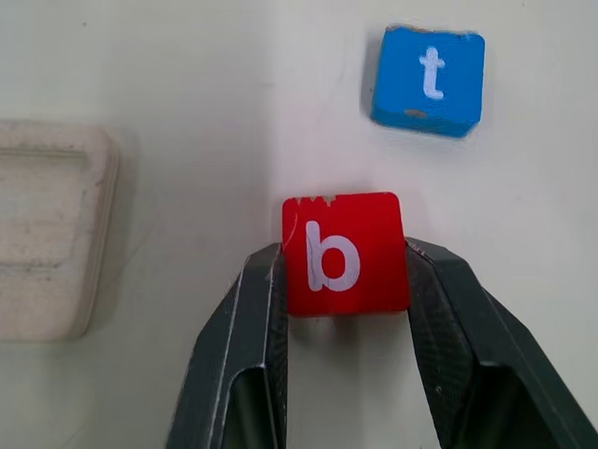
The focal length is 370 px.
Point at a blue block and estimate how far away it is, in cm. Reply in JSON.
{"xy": [431, 72], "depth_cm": 11.1}
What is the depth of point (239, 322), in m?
0.066
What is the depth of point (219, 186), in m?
0.112
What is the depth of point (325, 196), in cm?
10.2
